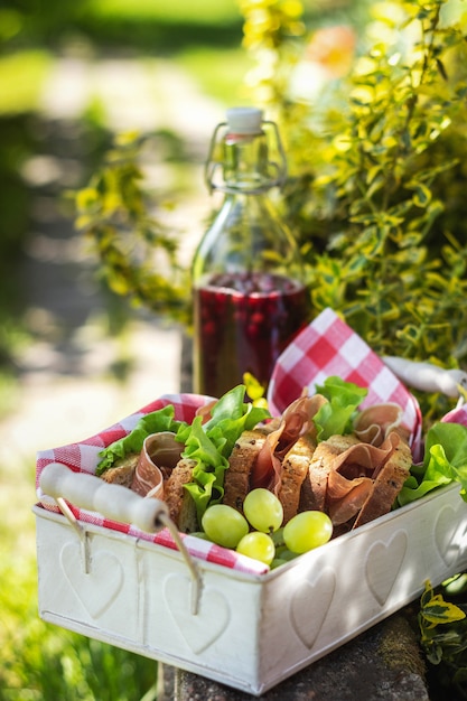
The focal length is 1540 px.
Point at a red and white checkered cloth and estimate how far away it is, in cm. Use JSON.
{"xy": [285, 386], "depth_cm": 124.0}
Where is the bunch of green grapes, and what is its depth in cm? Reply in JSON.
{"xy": [265, 529], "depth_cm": 99.2}
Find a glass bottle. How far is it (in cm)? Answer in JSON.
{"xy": [244, 260], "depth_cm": 136.4}
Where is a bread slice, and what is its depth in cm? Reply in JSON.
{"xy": [296, 478], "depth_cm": 101.8}
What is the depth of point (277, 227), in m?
1.376
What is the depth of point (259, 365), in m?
1.353
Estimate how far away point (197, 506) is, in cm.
101.7
